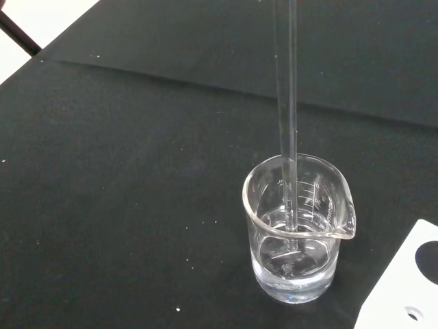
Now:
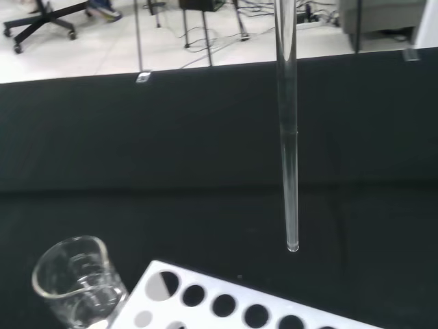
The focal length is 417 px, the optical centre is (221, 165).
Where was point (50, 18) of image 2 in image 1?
out of view
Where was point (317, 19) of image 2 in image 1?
out of view
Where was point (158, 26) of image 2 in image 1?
out of view
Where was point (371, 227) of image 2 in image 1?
out of view
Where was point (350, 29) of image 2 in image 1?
out of view
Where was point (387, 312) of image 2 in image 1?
out of view
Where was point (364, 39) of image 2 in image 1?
out of view
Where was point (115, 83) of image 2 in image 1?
out of view
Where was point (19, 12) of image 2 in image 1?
out of view
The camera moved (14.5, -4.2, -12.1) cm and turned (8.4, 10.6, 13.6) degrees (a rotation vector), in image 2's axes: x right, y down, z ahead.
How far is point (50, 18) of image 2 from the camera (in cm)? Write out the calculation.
In image 1: out of view, so can't triangulate
Depth by eye: about 311.4 cm
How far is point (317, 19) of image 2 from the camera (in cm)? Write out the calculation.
In image 1: out of view, so can't triangulate
Depth by eye: about 272.1 cm
